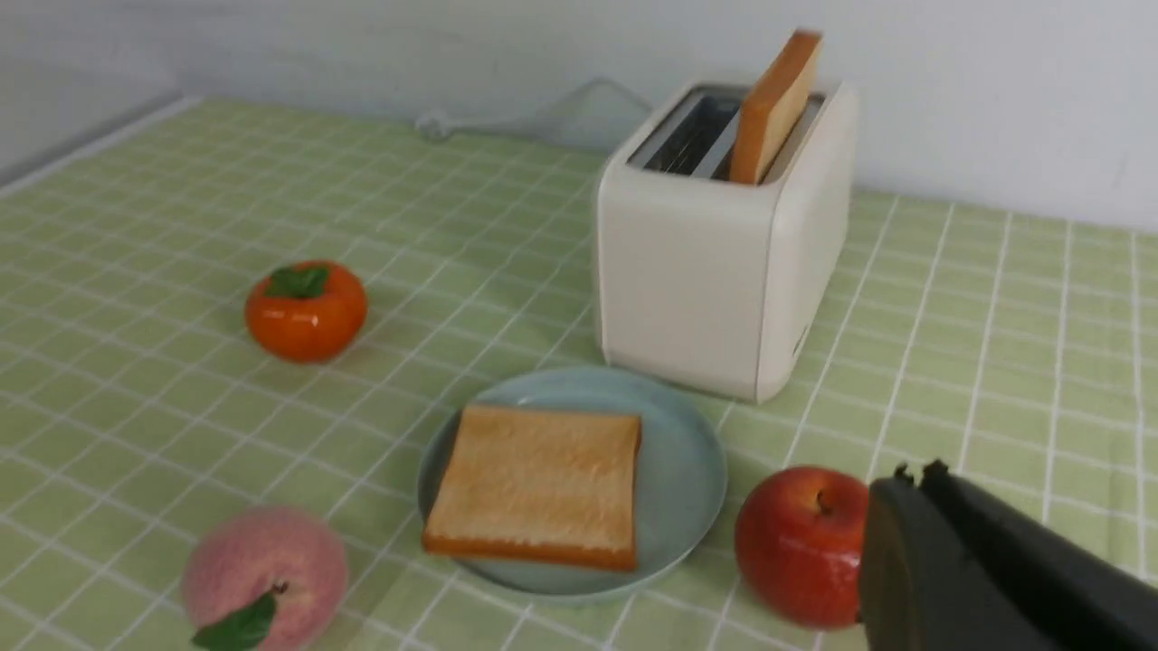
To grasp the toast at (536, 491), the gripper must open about 110 mm.
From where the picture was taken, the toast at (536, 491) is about 464 mm away.
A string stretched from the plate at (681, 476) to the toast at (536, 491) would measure 95 mm.
